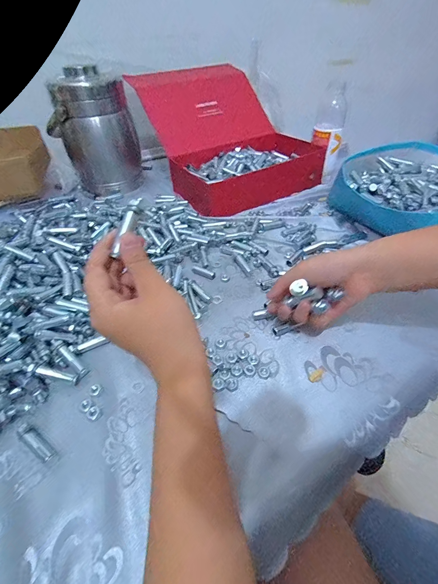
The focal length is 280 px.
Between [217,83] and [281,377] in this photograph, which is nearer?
[281,377]

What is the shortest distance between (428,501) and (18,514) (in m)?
1.075

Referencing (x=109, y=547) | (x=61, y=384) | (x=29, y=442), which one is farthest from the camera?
(x=61, y=384)

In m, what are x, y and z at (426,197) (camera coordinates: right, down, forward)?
(0.311, -0.142, 0.425)

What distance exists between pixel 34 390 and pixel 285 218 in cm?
47.5

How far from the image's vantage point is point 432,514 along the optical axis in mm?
815

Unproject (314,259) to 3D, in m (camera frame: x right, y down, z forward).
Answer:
(0.102, -0.035, 0.303)

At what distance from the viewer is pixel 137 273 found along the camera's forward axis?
219mm

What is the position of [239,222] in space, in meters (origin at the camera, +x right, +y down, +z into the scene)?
(0.040, -0.133, 0.546)

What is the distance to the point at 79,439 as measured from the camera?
10.75 inches

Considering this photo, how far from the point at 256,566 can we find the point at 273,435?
0.093 metres

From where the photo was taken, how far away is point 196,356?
8.37 inches

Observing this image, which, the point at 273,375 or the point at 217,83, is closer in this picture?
the point at 273,375

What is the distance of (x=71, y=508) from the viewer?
233 mm

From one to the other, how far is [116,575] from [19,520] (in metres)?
0.093

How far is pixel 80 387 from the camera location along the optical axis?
0.309 metres

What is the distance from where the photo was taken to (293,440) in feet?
0.874

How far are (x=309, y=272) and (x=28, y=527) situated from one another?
336 millimetres

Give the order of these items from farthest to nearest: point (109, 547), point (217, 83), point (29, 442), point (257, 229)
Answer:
point (217, 83) → point (257, 229) → point (29, 442) → point (109, 547)

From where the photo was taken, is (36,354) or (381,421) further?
(36,354)

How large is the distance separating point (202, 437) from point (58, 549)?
14.8cm

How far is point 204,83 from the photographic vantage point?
69.6cm

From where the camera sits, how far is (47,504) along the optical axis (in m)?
0.236
